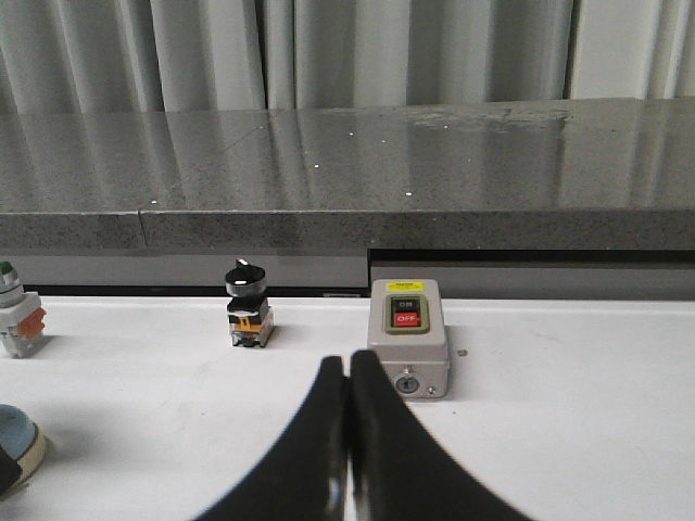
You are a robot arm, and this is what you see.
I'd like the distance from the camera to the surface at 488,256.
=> Estimated at 51.3 centimetres.
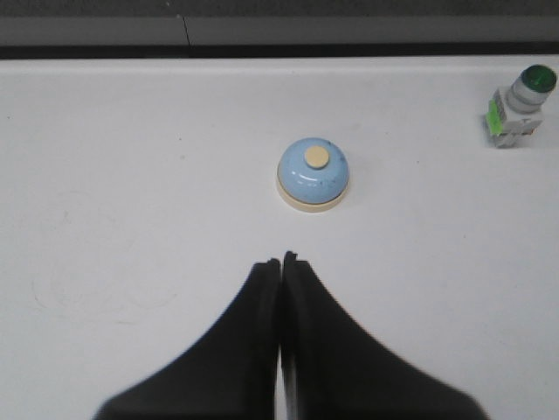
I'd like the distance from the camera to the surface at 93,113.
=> Estimated at 40.6 centimetres.
